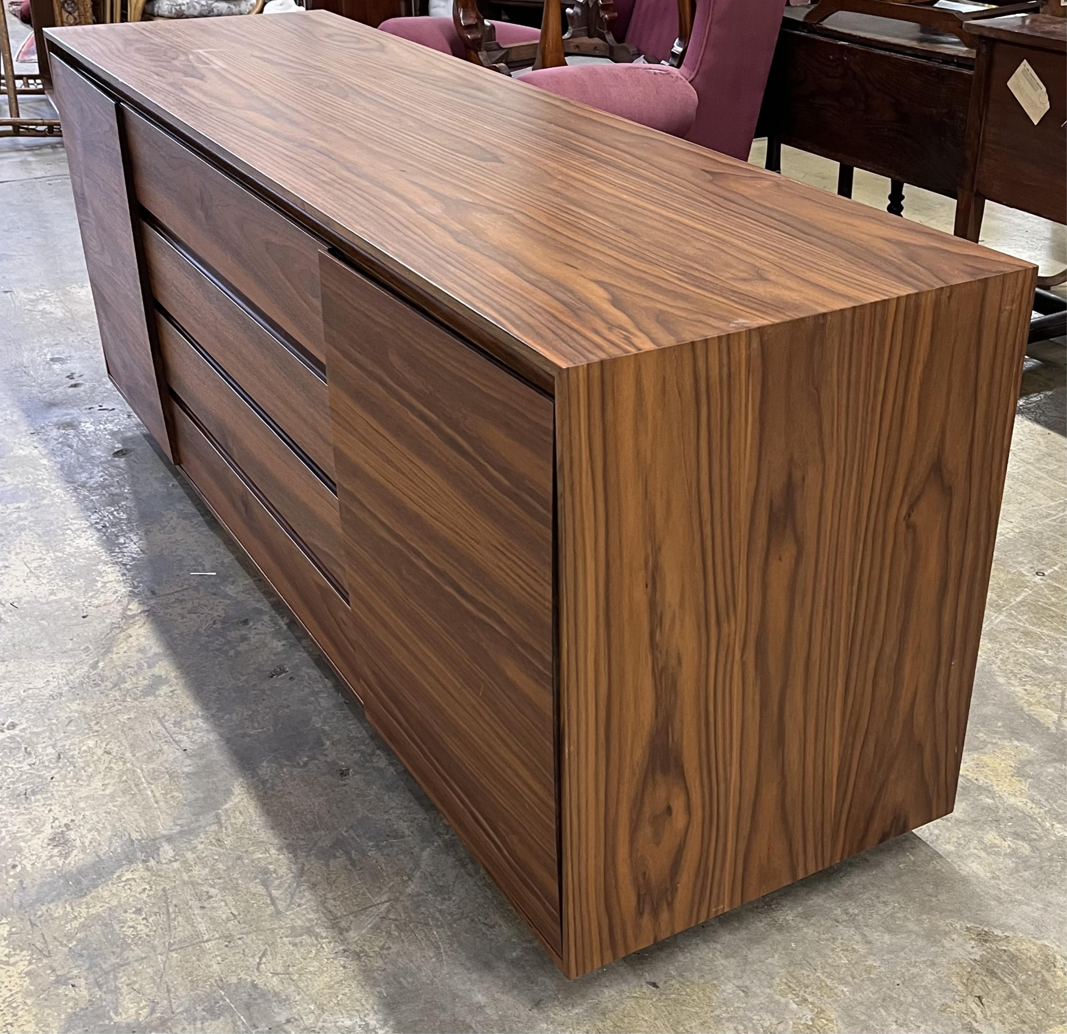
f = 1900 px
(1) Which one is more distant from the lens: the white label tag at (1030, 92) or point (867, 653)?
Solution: the white label tag at (1030, 92)
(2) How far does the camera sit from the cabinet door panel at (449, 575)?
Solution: 2.07m
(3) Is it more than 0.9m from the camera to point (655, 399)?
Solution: yes
